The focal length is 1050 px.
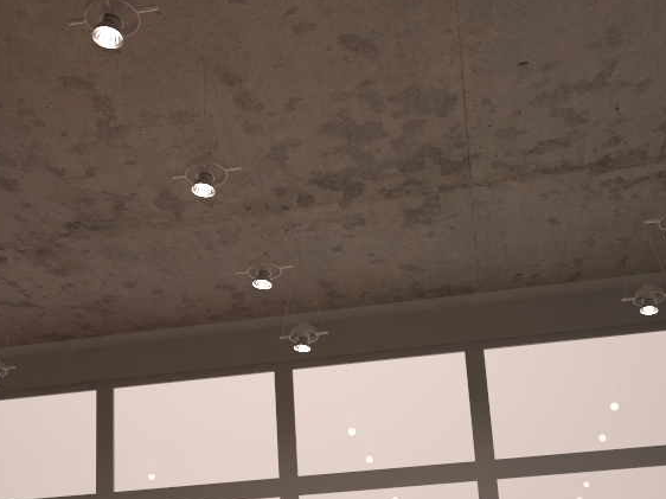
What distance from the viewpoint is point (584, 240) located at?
506 centimetres

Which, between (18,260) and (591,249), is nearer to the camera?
(18,260)

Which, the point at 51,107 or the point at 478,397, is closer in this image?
the point at 51,107

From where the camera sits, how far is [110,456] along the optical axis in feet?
18.3

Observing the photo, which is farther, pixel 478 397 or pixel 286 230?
pixel 478 397

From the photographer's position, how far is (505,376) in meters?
5.41

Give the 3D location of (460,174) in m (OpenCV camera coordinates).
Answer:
(0.52, -0.30, 4.37)

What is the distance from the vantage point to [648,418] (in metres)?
5.21

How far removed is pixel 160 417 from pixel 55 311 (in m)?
0.81

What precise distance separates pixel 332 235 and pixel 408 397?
3.66ft

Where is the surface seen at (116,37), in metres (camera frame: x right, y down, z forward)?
(-0.52, -0.50, 2.57)

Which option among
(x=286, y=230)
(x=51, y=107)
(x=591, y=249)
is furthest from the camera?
(x=591, y=249)

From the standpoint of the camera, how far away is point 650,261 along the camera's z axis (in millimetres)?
5357

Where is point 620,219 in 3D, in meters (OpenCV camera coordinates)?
(1.30, -0.13, 4.88)

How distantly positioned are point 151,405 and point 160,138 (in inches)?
85.2

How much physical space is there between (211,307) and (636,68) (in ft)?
8.67

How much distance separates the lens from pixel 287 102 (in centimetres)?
378

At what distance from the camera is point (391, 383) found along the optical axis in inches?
216

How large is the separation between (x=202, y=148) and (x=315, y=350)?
1850mm

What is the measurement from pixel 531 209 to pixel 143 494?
2.51 meters

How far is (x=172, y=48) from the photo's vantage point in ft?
11.3

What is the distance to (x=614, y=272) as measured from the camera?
5.46 m

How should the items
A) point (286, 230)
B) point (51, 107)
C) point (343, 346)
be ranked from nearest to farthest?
point (51, 107) < point (286, 230) < point (343, 346)
